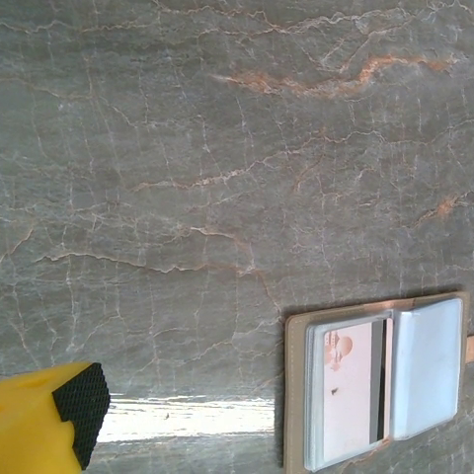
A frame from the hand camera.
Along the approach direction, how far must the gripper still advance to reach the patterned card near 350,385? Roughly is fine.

About 111 mm

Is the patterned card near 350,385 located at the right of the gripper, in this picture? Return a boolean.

True

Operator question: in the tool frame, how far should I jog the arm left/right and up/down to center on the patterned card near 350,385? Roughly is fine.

35 mm to the right, 118 mm down

